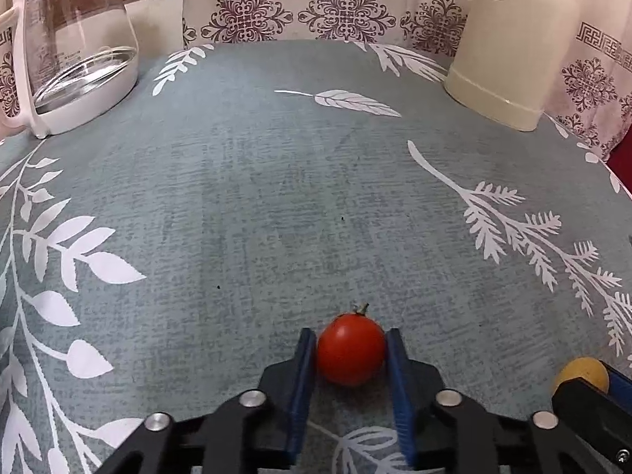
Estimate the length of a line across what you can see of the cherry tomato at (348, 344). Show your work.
Physical size ≈ 2.7 cm
Edges: (336, 316), (365, 383)
Size in the image = √((365 − 336)² + (383 − 316)²) = 73 px
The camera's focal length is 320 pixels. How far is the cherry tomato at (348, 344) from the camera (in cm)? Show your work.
Depth = focal length × physical size / size in the image = 320 × 2.7 / 73 = 11.8 cm
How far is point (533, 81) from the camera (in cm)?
25.8
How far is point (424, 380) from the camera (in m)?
0.089
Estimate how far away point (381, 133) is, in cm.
22.9
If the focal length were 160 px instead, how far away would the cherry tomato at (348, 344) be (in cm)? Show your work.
Depth = focal length × physical size / size in the image = 160 × 2.7 / 73 = 5.9 cm
